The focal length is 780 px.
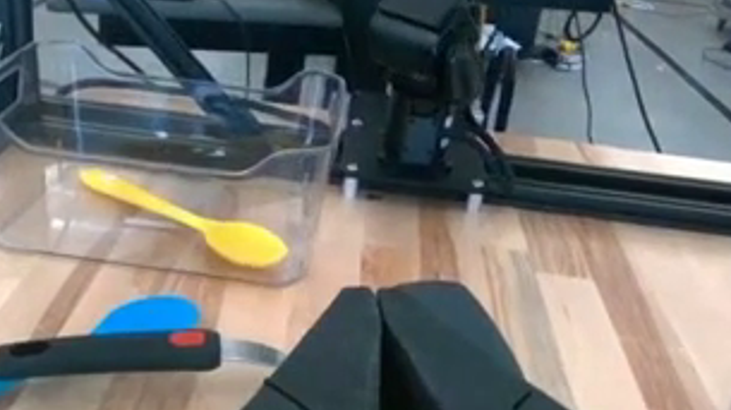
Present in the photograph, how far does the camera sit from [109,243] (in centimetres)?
53.3

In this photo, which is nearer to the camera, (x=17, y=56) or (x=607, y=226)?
(x=17, y=56)

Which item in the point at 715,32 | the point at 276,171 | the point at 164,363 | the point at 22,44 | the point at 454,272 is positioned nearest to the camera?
the point at 164,363

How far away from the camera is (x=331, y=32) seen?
37.74 inches

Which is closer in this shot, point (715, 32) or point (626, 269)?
point (626, 269)

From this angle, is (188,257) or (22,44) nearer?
(188,257)

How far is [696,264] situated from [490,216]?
166 millimetres

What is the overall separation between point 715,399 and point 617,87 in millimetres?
3558

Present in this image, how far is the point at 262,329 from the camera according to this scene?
0.489 m

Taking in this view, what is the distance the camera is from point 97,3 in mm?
657

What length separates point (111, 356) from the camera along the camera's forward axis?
0.402 metres

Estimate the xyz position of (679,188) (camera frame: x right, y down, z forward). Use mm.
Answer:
(289, -16, 745)

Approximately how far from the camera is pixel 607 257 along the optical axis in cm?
63.4

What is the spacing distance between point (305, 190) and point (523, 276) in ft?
0.602

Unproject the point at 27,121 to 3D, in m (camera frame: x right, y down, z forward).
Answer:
(-0.300, -0.074, 0.665)

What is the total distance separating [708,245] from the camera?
26.77 inches

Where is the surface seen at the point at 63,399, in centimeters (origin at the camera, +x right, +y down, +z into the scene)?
(-16.2, 10.4, 40.8)

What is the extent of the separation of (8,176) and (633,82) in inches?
145.44

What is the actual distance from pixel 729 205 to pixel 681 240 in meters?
0.096

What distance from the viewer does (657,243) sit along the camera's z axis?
2.203 ft

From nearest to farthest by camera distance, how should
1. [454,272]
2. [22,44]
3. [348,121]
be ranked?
[454,272] → [22,44] → [348,121]

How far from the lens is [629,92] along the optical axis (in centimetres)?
380.6

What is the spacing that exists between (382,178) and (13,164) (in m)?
0.299
